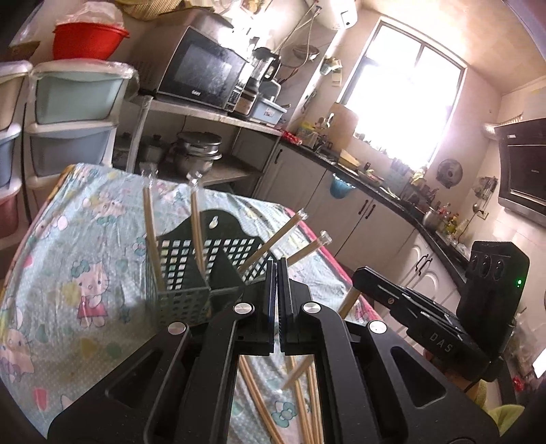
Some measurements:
Could you work out the distance between the surface at (339,166) and the surface at (291,390)? I need it in cm.
approximately 151.8 centimeters
From the camera's point of view, how much farther is the surface at (439,140) than the surface at (412,286)? I need it in cm.
approximately 54.5 centimeters
Depth ordering question: the surface at (174,318) in front of the surface at (339,166) relative to the camera?
yes
Camera-wise, the surface at (133,214) or the surface at (401,175), which is closer?
the surface at (133,214)
